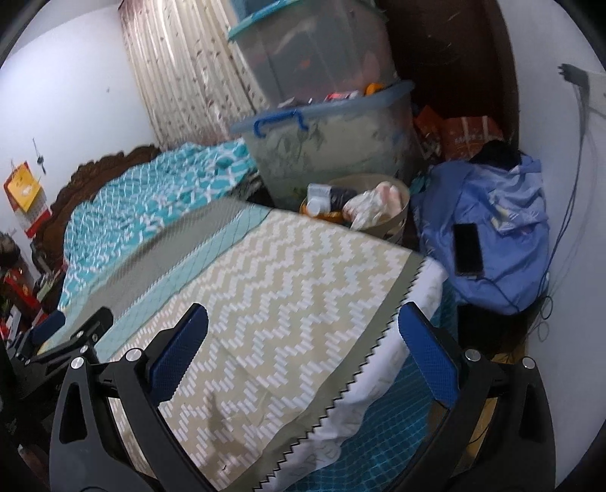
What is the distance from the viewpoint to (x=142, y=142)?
193.0cm

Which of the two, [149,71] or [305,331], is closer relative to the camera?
[305,331]

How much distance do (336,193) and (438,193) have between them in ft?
1.444

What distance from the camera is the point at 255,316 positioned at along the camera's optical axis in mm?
263

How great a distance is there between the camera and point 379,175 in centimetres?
49.4

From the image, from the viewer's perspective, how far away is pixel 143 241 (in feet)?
1.789

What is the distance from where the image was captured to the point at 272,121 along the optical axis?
506mm

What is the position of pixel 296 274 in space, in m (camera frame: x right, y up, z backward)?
(-0.009, -0.040, -0.303)

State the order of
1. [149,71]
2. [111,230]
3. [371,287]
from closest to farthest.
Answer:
[371,287] < [111,230] < [149,71]

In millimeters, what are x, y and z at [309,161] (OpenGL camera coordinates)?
(16, 210, -573)

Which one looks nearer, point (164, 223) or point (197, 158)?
point (164, 223)

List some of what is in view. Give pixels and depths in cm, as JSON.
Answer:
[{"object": "black phone", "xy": [468, 248], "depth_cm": 50.3}, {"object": "crumpled plastic bag", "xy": [366, 206], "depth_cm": 37.2}]

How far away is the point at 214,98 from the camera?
1.378 m

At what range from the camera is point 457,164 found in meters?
0.674

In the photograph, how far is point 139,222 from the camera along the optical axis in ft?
2.492

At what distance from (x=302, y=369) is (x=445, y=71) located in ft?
4.411

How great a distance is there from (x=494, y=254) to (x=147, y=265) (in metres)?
0.861

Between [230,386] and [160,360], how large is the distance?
16.5 cm
